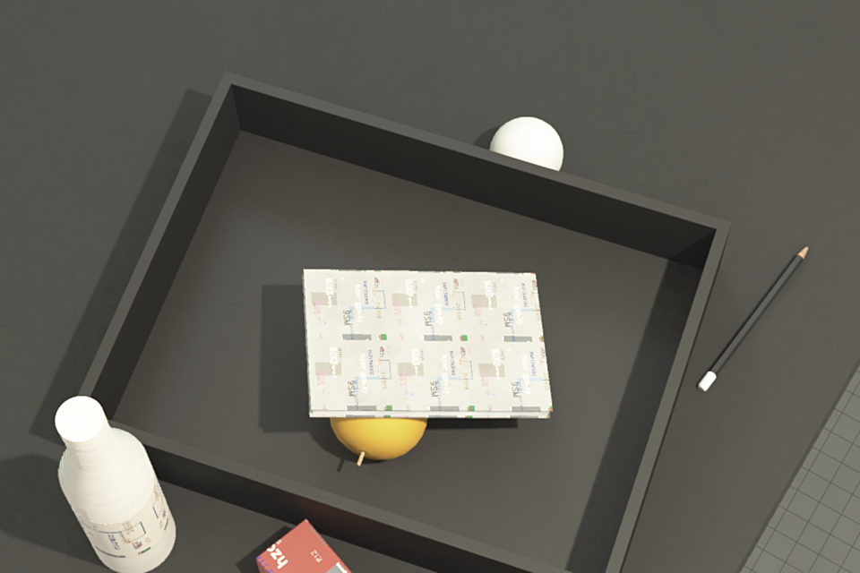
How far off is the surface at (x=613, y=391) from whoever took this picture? 1.51 m
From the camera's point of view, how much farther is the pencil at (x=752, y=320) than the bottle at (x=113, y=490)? 0.21 m
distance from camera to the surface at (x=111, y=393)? 1.49 m
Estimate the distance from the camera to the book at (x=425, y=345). 1.45 m
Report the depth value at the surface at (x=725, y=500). 1.48 m
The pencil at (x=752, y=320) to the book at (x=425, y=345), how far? 0.26 m
